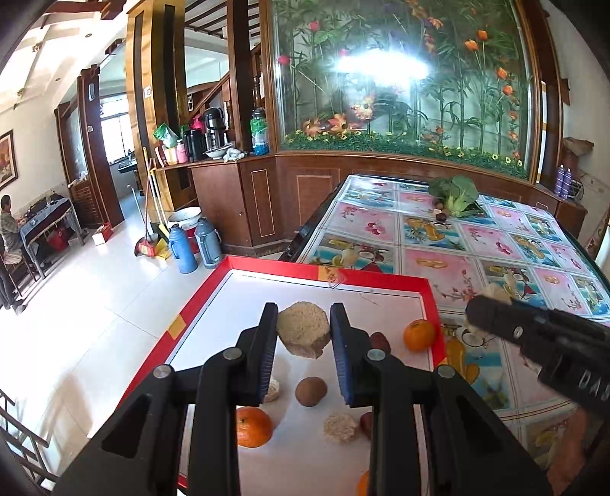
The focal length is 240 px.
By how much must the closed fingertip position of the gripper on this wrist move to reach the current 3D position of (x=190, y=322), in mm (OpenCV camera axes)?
(-120, 41, 93)

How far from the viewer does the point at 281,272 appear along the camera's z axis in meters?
0.286

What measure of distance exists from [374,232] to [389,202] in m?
0.168

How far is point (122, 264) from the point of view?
168.3 centimetres

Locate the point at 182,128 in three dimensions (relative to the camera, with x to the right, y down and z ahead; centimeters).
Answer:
(-97.5, -100.0, 152.5)

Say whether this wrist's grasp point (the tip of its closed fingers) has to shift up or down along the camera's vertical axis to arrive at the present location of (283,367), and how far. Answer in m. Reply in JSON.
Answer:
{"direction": "down", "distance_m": 0.067}

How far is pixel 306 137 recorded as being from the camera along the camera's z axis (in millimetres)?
1303

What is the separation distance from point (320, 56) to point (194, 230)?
1.385m

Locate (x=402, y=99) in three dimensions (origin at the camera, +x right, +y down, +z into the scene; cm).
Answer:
(56.6, -86.0, 103.7)

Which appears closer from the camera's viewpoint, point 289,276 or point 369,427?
point 369,427

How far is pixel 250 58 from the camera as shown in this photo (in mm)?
1162

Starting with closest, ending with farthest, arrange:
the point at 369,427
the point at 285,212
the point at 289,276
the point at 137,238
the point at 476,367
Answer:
the point at 369,427 → the point at 476,367 → the point at 289,276 → the point at 285,212 → the point at 137,238

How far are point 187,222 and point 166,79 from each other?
1.242 m

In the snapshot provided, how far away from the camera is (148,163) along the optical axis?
147.7cm

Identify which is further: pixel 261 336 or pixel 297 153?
pixel 297 153

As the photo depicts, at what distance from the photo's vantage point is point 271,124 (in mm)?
1261

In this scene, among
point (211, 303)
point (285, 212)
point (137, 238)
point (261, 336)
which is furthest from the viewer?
point (137, 238)

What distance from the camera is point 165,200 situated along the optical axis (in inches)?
66.31

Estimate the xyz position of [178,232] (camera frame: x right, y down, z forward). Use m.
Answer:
(-0.823, -0.125, 1.397)

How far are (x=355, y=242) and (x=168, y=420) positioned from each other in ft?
1.174

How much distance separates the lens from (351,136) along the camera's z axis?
1.223m

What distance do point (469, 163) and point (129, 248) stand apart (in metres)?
2.946

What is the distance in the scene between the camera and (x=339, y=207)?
1.596 ft

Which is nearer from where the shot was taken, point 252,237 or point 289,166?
point 289,166

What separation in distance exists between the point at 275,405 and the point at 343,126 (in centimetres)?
136.1

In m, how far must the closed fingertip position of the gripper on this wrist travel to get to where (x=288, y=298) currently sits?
0.134

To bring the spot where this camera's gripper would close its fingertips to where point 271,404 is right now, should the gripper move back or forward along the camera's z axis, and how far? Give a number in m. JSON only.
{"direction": "forward", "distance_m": 0.026}
